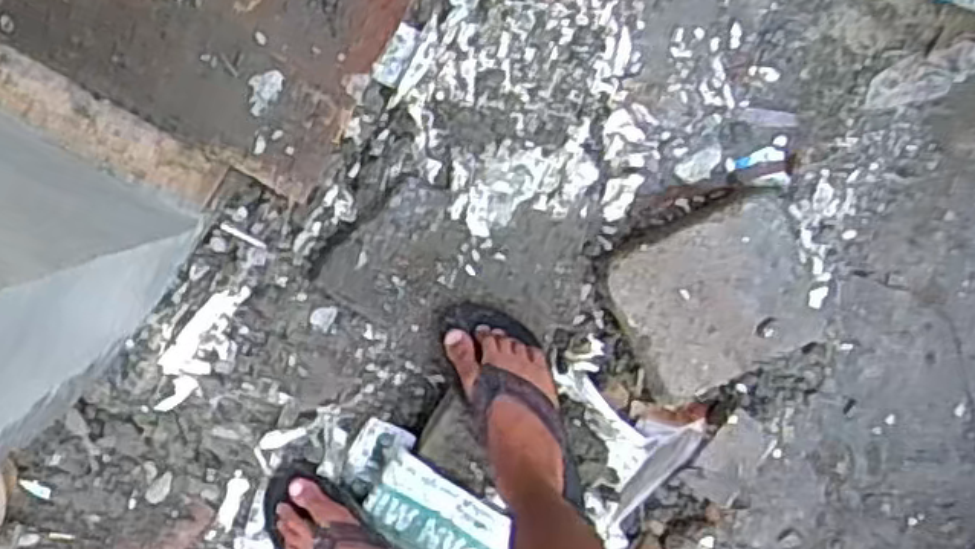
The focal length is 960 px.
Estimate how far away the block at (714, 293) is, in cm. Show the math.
Edge pixels: (632, 346), (817, 258)
True span: about 25.4 cm
Span in the image = sqrt((817 - 632)^2 + (346 - 258)^2) = 205 px
Depth = focal length * true span / span in the image = 960 * 25.4 / 205 = 118.9 cm
